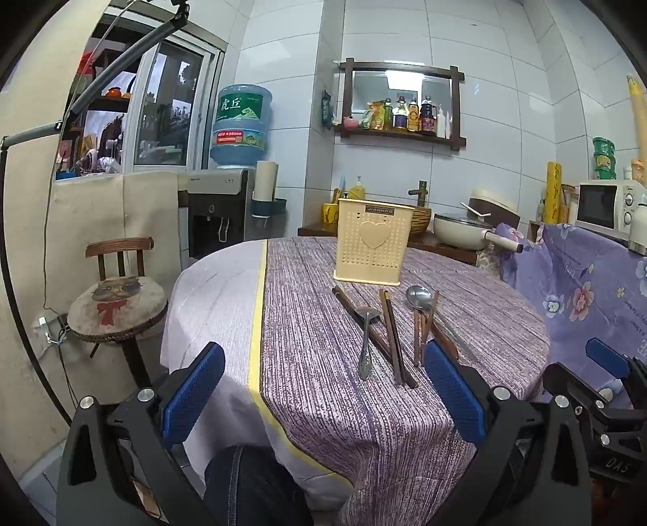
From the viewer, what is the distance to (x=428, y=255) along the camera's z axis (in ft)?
2.52

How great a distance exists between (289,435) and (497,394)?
191mm

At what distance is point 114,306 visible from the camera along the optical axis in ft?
1.48

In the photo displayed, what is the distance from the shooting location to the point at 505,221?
980mm

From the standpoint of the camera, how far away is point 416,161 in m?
1.27

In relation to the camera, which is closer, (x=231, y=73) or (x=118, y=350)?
(x=118, y=350)

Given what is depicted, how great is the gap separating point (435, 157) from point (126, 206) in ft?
5.07

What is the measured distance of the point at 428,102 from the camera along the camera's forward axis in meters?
1.05

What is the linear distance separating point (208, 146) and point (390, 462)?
4.451ft

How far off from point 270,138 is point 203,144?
354 millimetres

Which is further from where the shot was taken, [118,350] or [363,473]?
[118,350]

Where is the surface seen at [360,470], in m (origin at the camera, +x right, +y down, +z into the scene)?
(0.035, 0.195, 0.184)

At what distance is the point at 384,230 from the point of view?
0.44m

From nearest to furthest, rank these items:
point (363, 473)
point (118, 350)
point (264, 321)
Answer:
1. point (363, 473)
2. point (264, 321)
3. point (118, 350)

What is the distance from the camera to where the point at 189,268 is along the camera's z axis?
18.11 inches

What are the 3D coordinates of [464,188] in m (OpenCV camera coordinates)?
(0.811, -0.482, 1.219)

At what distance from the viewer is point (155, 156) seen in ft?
2.73
